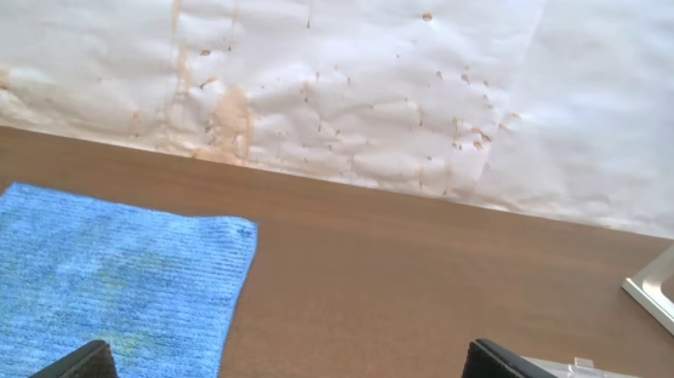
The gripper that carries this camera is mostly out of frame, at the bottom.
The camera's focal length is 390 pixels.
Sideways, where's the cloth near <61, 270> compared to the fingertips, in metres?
left: 0.214
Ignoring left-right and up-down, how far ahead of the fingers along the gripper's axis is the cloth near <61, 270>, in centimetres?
21.4
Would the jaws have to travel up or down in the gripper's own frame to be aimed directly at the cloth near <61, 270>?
down
